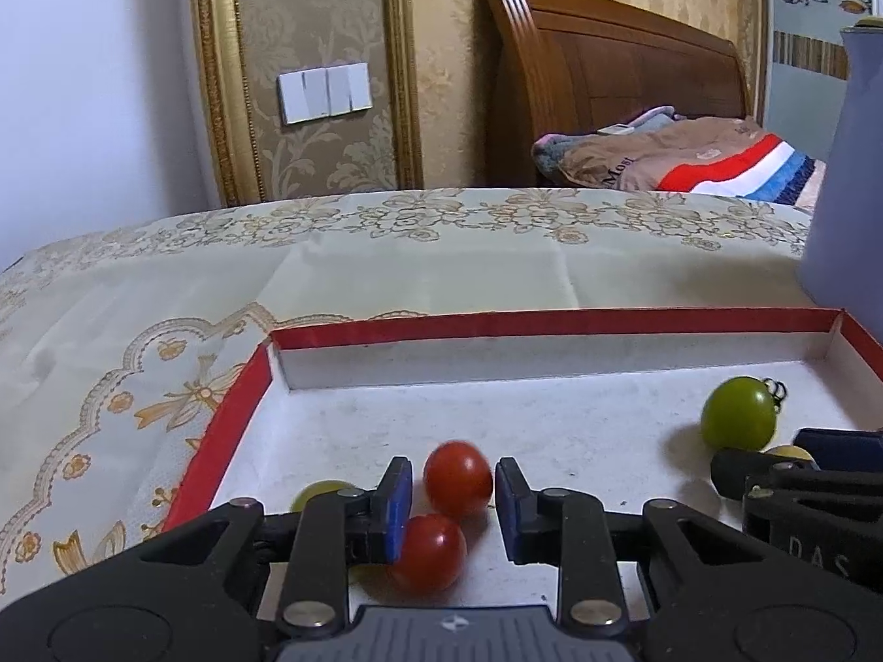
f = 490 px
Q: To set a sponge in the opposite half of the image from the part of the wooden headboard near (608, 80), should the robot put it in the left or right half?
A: left
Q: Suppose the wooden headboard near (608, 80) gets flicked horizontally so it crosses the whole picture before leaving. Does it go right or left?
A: left
